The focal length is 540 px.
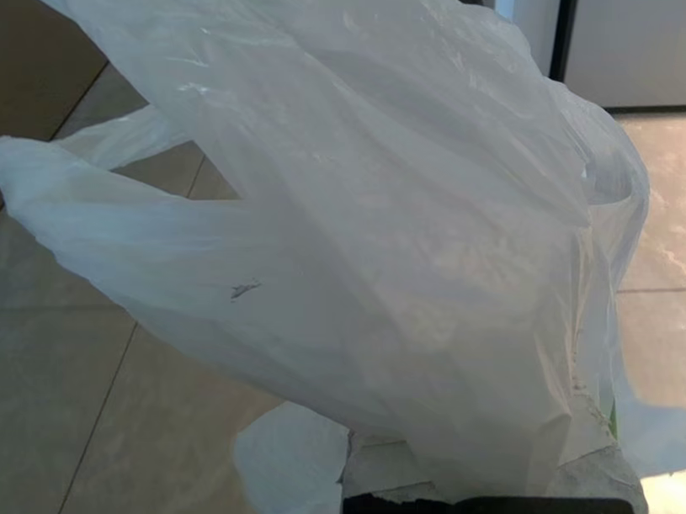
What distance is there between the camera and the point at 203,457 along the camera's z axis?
2.579ft

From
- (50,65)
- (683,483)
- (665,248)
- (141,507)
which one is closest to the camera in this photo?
(683,483)

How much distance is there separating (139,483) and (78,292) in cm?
41.2

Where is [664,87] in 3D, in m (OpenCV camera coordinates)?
(0.727, -0.385, 1.148)

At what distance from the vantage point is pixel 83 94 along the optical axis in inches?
60.88

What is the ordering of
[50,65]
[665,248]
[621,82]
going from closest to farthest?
[665,248]
[621,82]
[50,65]

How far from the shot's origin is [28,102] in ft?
4.39

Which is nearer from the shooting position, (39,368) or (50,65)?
(39,368)

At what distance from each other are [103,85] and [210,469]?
1222 millimetres

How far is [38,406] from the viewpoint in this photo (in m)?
0.89

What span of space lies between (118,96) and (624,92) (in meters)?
1.28

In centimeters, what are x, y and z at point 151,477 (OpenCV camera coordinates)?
(-26.1, 30.4, 77.7)

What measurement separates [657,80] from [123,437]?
1254 mm

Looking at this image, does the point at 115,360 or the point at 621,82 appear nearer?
the point at 115,360

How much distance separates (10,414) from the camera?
2.910 feet

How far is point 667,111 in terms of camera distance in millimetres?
1202

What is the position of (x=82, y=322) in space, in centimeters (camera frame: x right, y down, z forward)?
(-44.4, 11.4, 99.7)

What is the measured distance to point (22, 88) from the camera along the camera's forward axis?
131.8 centimetres

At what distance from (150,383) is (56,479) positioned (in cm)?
17.3

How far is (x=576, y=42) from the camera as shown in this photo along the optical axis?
110.4cm

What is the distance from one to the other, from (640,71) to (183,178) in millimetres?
1034

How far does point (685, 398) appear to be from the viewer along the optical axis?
71.4cm

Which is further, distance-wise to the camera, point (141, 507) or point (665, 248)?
point (665, 248)
